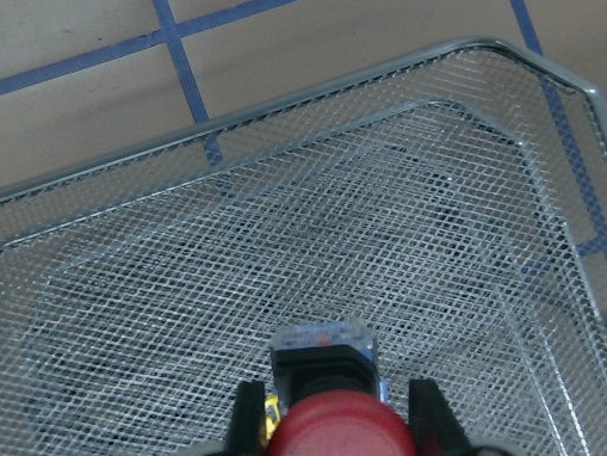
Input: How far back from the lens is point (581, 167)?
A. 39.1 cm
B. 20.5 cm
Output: A.
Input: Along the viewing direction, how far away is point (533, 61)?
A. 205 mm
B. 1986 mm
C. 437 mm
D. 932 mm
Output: A.
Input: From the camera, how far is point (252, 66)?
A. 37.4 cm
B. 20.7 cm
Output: A.
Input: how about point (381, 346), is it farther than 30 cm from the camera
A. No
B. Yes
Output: B.
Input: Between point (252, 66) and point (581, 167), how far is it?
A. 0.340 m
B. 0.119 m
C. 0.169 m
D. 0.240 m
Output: D.
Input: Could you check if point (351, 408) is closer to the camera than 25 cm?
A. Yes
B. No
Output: A.
